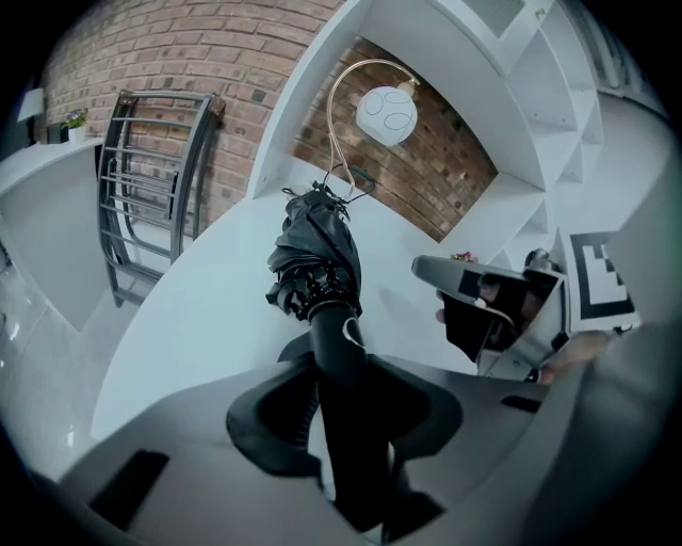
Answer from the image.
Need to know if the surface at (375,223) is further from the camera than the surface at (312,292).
yes
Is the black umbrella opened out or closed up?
Closed up
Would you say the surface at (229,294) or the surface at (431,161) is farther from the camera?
surface at (431,161)
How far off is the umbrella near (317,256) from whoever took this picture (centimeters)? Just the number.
11.4
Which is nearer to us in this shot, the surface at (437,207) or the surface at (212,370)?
surface at (212,370)
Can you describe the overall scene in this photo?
A gripper holds a black umbrella over a white table in a room with brick walls. A lamp with a curved arm stands at the back of the table, and white shelving is on the right. On the left, dark metal-framed furniture leans against the wall near a white counter with a small potted plant.
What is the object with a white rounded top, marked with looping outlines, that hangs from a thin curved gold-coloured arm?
It is a lamp with a white shade.
